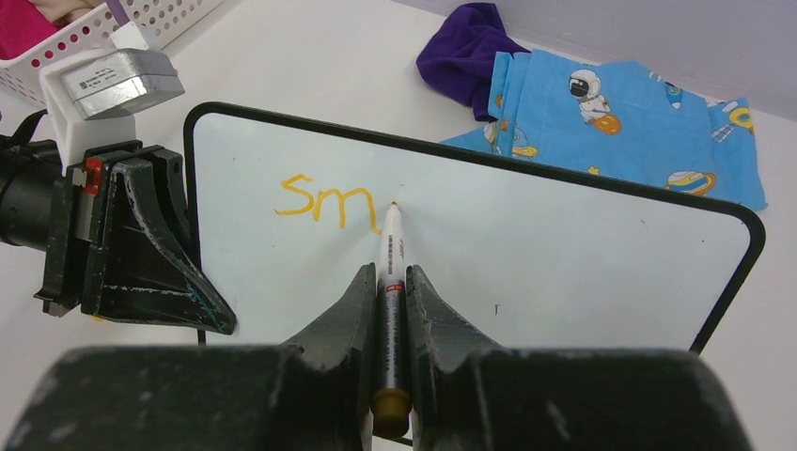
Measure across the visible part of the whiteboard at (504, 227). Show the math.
Actual span: about 28.7 cm
Edge pixels: (194, 223), (763, 232)
Apparent span = sqrt((763 - 194)^2 + (232 - 223)^2) = 569 px
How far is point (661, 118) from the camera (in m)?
0.439
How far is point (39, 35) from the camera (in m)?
0.425
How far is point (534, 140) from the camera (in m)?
0.424
